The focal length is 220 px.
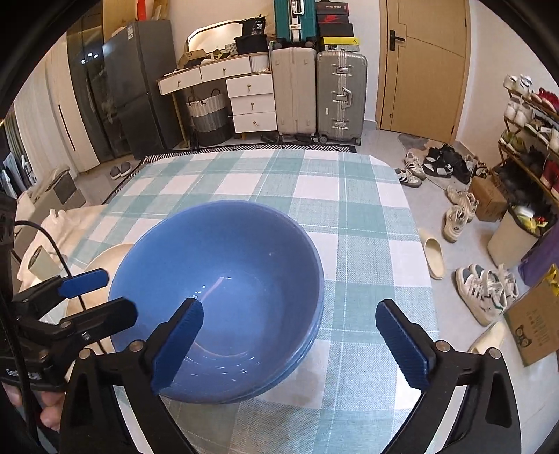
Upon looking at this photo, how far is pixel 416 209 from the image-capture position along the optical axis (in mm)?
1086

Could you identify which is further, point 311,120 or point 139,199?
point 311,120

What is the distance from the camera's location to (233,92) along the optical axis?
1397 millimetres

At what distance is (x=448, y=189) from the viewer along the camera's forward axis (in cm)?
114.7

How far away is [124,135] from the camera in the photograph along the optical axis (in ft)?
5.721

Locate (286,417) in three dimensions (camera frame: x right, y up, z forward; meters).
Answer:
(-0.003, -0.182, 0.168)

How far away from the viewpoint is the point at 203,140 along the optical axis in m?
1.777

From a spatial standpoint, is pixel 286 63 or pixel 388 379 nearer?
pixel 388 379

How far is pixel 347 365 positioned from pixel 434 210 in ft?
4.021

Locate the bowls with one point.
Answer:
(105, 260)

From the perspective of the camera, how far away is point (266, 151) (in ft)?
1.735

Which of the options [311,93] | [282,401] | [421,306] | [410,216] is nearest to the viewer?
[282,401]

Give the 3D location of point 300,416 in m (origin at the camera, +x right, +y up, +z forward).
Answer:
(0.011, -0.181, 0.168)

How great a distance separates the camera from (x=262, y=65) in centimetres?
123.5

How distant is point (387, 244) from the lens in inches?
12.08

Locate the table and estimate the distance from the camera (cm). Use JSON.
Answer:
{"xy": [314, 196], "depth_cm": 39.2}

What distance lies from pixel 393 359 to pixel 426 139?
2.521 meters

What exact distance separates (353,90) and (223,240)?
164.7 centimetres

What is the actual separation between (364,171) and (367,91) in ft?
6.272
